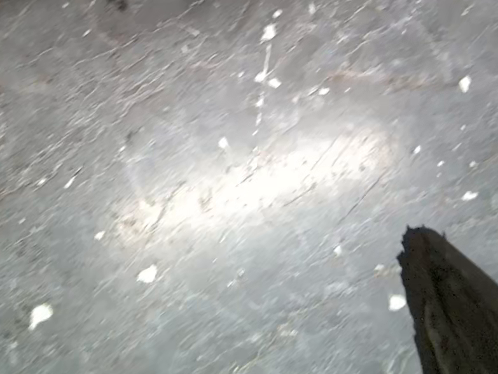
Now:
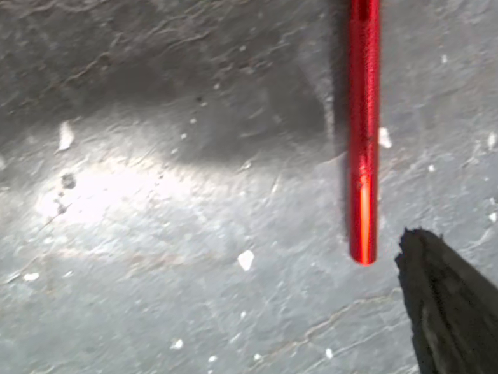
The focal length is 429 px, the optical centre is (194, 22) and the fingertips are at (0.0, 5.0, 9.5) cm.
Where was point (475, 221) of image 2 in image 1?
out of view
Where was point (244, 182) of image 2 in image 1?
[464, 24]
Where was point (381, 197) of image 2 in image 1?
out of view
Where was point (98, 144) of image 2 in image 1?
out of view
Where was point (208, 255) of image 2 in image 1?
[439, 79]
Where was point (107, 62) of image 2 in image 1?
out of view
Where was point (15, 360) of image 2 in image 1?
[309, 156]
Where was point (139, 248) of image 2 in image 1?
[394, 72]
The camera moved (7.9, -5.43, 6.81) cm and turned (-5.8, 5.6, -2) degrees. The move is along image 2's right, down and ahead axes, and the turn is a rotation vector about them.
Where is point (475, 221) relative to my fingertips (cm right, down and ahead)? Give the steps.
Same point in image 1: out of view, so can't triangulate
Depth ≈ 12.7 cm
Right of the camera ≈ 8.3 cm
Down from the camera ≈ 5.5 cm
Offset = (right, down, depth) - fingertips = (8.3, 5.5, 12.7) - (0.0, 5.0, 9.5) = (8.3, 0.5, 3.2) cm
Would closing now pinch that exact spot? no
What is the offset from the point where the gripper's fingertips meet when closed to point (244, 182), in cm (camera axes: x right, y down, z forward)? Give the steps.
Same point in image 1: (464, 24)
Lens distortion: small
With the camera's turn undone = (464, 24) rotated by (5.8, -5.6, 2) degrees = (410, -10)
Disparity in y = -10 - 182 = -192 px
Pixels from centre = -10 - 22 = -32 px
Depth = (focal length * move down - pixels from centre * move ahead) / disparity = (429 * (-5.43) - (-32) * 6.81) / (-192) = (-2329.47 - (-217.92)) / (-192) = -2111.55 / (-192) = 11.0 cm
Right of the camera ≈ 1.3 cm
Down from the camera ≈ 3.8 cm
Offset = (right, down, depth) - fingertips = (1.3, 3.8, 11.0) - (0.0, 5.0, 9.5) = (1.3, -1.2, 1.5) cm
Would closing now pinch that exact spot? no
